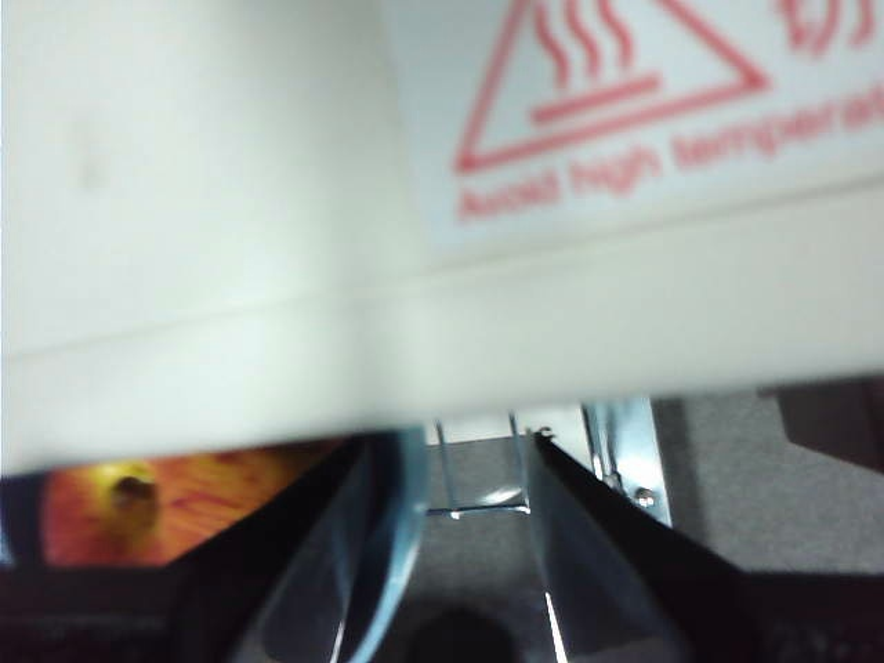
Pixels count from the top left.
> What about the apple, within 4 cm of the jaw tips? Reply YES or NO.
NO
